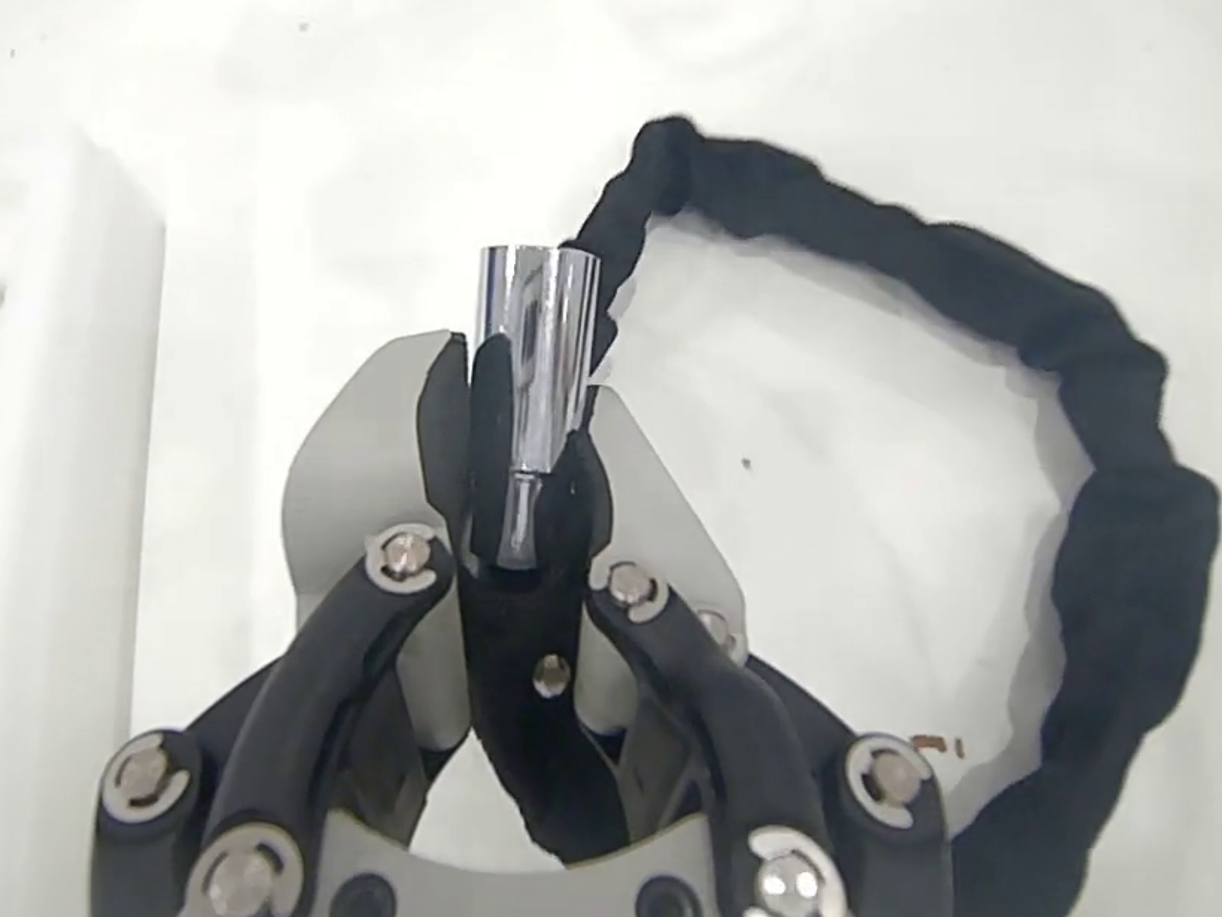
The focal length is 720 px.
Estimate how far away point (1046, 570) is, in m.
0.168
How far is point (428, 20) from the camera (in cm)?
27.3
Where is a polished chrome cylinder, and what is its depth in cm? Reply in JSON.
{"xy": [538, 294], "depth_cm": 11.8}
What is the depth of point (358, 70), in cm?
26.6
